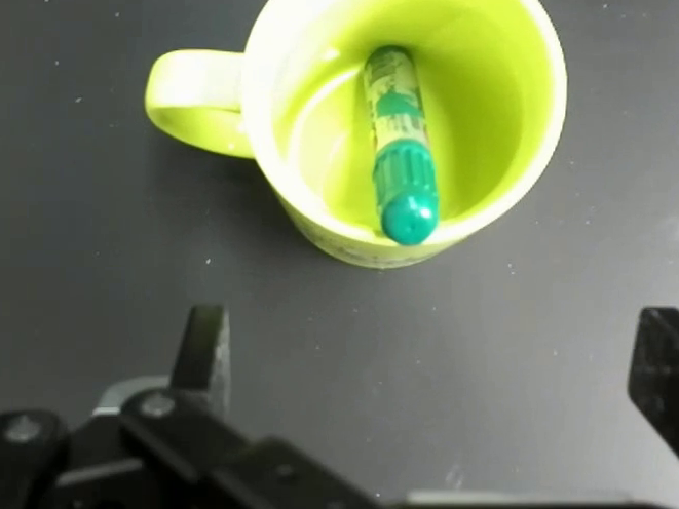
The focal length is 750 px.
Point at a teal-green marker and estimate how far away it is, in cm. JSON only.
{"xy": [401, 129], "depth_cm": 21.4}
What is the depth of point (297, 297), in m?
0.29
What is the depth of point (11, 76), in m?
0.31
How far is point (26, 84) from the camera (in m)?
0.31
